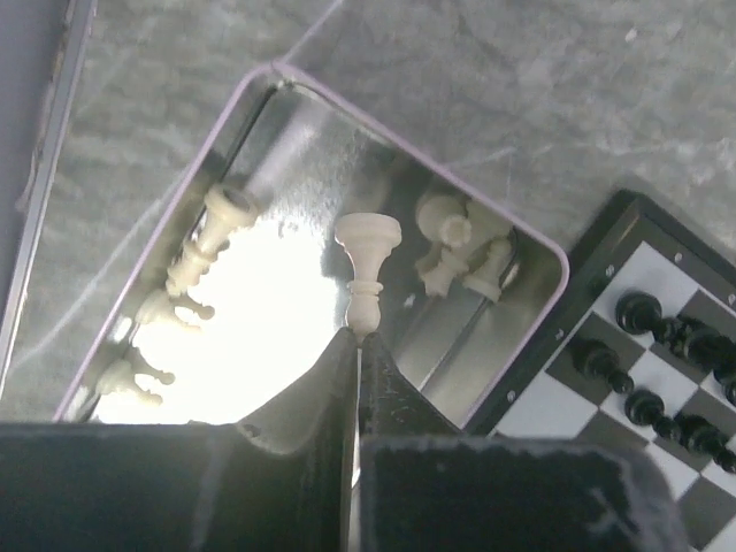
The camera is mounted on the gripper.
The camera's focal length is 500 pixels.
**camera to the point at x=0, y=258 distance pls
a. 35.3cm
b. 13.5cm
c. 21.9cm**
c

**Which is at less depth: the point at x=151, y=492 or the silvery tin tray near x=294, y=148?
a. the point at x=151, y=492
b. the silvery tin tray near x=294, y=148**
a

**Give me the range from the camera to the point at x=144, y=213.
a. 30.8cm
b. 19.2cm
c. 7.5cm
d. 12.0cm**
b

